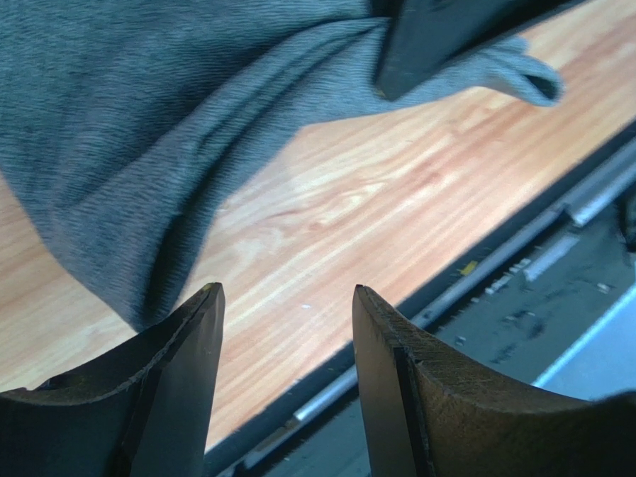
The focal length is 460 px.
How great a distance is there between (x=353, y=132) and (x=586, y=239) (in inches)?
9.07

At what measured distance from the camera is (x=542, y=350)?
0.36 metres

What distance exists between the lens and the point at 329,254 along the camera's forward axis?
0.23 m

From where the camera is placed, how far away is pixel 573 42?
0.894 ft

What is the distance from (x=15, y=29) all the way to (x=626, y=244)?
1.374 ft

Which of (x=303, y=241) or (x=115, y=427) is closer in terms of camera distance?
(x=115, y=427)

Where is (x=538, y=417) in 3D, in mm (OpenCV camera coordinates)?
(20, 17, 44)

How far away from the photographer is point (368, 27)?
0.18 m

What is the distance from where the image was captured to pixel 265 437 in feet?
0.82

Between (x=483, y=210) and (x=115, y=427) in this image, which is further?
(x=483, y=210)

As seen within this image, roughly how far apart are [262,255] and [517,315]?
211 mm

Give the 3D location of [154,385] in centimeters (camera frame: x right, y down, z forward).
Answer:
(-2.6, 2.3, 7.1)

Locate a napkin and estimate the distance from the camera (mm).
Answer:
[139,105], 156 mm

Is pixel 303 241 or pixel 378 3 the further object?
pixel 303 241

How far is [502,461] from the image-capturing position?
51 mm

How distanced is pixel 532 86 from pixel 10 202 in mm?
214

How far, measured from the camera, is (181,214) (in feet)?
0.54

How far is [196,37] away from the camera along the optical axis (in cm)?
15.8
